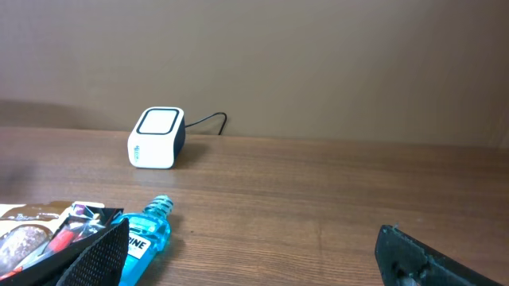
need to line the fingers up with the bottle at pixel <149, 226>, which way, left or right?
Left
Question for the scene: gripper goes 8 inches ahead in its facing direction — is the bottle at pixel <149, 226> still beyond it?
No
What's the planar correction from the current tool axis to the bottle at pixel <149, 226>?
Left 4.8 inches, then down 5.7 inches
